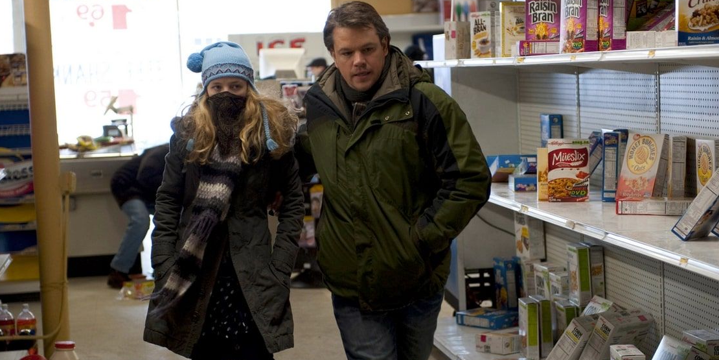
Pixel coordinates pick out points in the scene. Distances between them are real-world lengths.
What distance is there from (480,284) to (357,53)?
8.73ft

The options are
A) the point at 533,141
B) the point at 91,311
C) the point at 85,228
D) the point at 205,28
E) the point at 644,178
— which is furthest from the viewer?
the point at 205,28

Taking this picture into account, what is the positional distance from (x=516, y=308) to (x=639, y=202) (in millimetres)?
1663

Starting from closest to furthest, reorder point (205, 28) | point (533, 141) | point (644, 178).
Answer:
point (644, 178) < point (533, 141) < point (205, 28)

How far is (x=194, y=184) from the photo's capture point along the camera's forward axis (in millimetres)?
3047

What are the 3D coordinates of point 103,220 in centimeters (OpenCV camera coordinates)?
(-218, 34, 786)

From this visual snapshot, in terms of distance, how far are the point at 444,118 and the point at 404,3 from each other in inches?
306

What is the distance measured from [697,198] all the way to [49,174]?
3350mm

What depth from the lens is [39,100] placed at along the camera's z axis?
488 centimetres

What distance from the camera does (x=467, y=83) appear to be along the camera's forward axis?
5149mm

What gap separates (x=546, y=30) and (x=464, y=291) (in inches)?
72.2

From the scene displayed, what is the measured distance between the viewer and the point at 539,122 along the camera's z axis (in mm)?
5017

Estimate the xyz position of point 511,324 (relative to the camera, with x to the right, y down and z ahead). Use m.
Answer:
(0.77, 0.74, 4.78)

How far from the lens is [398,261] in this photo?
2.85 metres

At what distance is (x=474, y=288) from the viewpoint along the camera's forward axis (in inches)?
204

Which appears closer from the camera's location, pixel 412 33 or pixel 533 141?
pixel 533 141

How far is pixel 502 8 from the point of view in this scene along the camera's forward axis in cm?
422

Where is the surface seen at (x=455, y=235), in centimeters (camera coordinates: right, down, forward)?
(29, 17, 286)

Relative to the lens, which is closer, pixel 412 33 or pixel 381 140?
pixel 381 140

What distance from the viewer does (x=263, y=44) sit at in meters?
8.75

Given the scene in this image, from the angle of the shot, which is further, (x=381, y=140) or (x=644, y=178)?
(x=644, y=178)

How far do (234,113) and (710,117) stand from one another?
1712 millimetres

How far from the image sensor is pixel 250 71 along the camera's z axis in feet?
10.2
